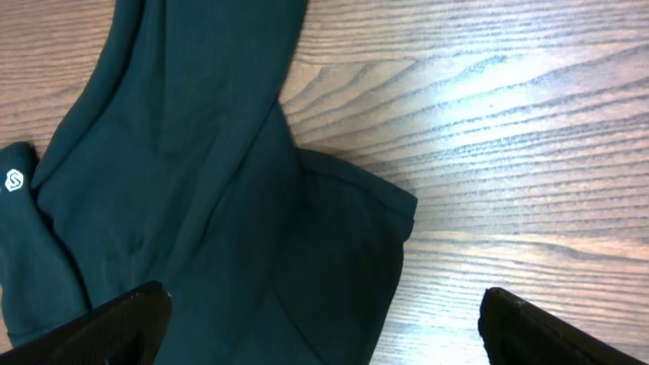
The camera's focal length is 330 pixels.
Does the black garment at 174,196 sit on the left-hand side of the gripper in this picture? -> Yes
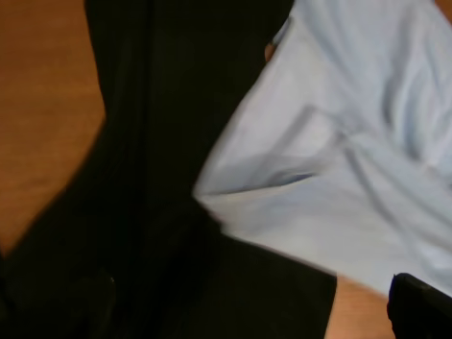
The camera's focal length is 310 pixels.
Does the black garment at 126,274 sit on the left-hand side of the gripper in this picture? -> Yes
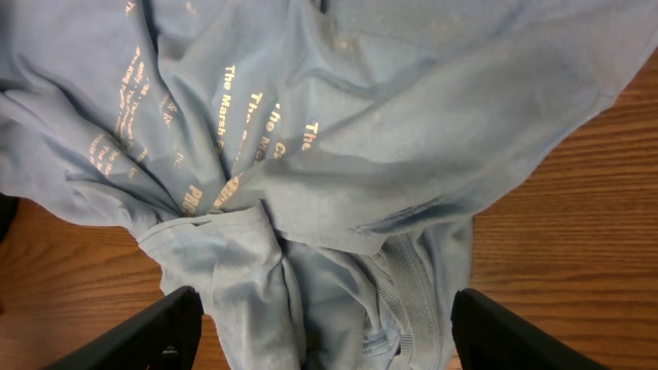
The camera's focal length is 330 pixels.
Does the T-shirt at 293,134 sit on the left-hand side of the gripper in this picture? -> Yes
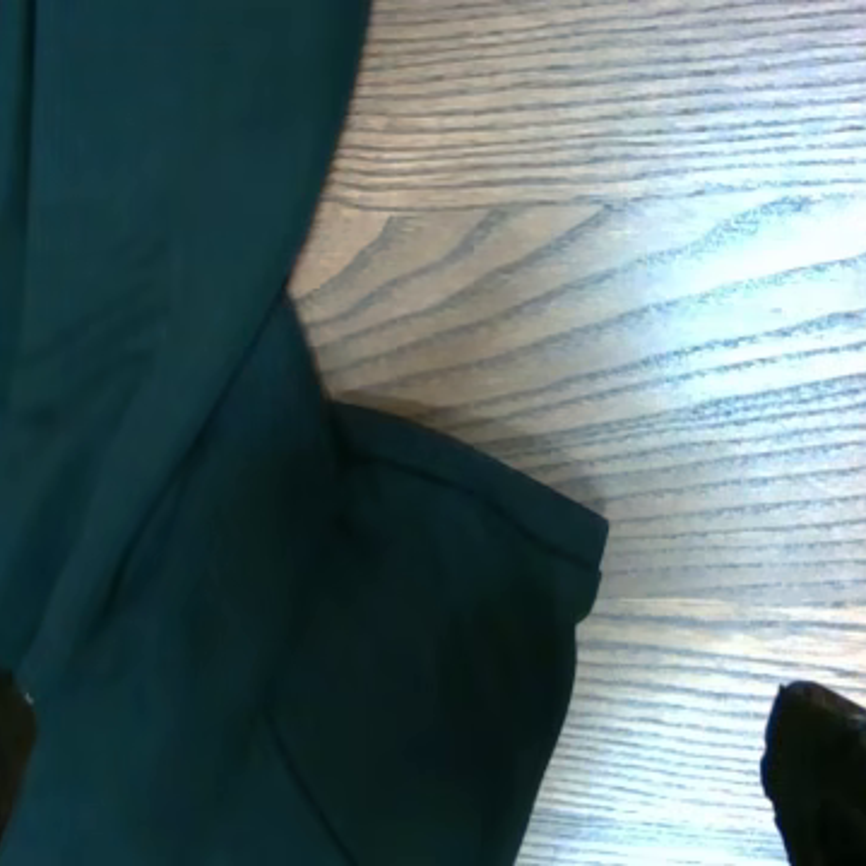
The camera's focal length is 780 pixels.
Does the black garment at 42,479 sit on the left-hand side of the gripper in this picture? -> Yes
